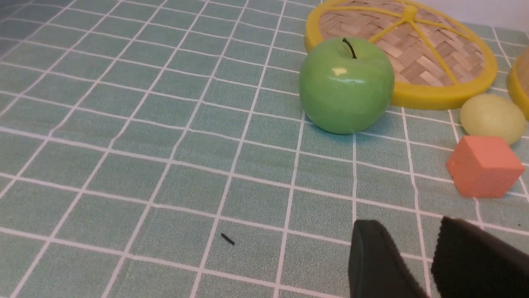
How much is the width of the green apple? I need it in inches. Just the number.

3.1

